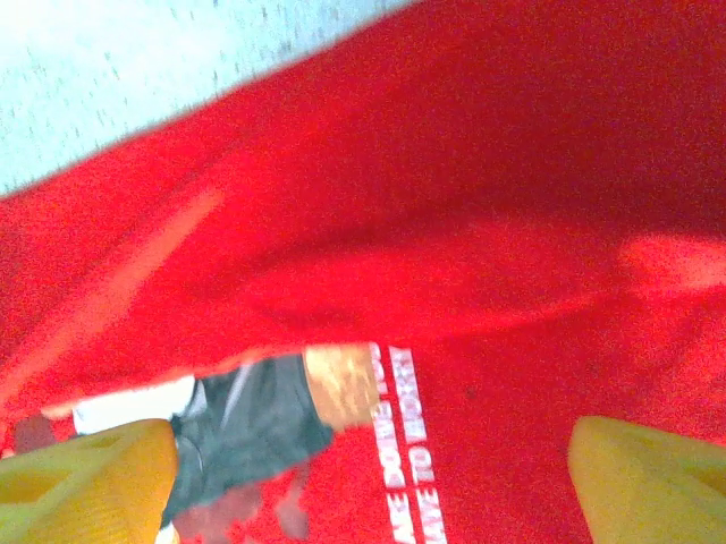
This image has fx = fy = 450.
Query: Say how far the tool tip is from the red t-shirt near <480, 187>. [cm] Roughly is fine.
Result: The fingertips are 10 centimetres from the red t-shirt near <480, 187>.
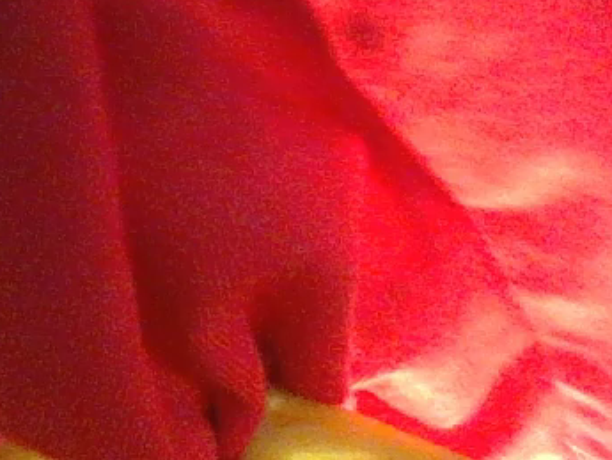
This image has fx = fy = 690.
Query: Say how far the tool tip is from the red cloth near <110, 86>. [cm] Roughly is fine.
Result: The fingertips are 5 centimetres from the red cloth near <110, 86>.
